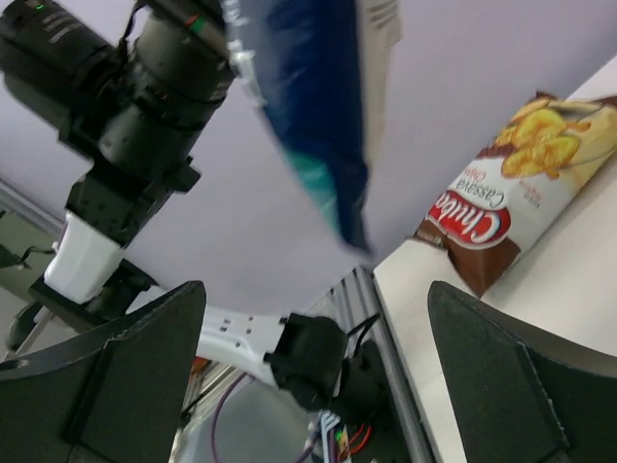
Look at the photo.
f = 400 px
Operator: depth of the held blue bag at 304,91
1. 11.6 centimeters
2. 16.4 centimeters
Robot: 1
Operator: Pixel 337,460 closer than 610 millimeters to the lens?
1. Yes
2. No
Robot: 1
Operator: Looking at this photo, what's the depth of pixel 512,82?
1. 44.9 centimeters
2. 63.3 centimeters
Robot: 2
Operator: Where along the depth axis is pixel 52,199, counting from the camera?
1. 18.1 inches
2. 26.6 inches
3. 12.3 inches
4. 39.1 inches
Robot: 2
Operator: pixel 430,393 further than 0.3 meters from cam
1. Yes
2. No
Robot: 1
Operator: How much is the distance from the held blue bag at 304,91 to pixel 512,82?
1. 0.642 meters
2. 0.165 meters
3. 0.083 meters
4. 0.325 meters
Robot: 1
